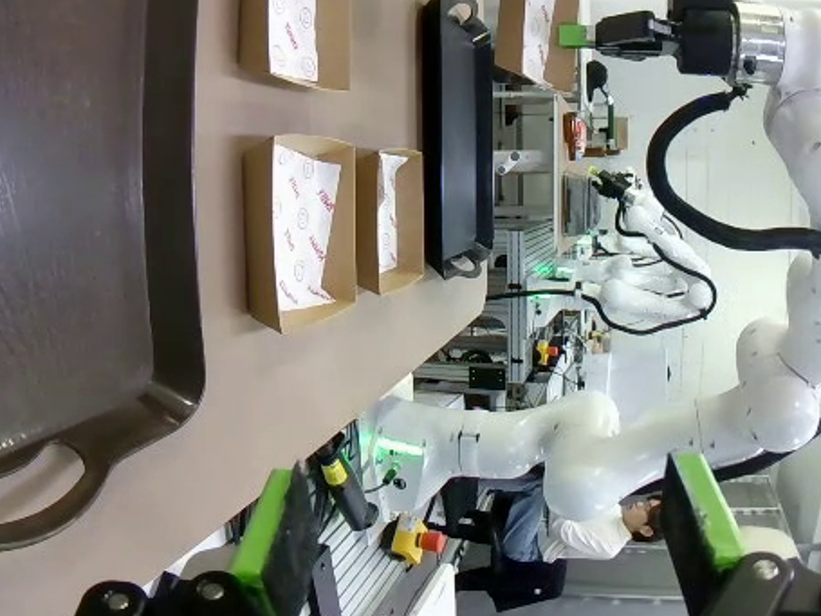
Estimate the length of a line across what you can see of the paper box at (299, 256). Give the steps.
True span ≈ 15.8 cm
Endpoints: (299, 136), (299, 327)
Span in pixels = 327 − 136 = 191 px
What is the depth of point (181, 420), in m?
0.346
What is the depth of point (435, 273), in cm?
89.0
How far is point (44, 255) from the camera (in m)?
0.275
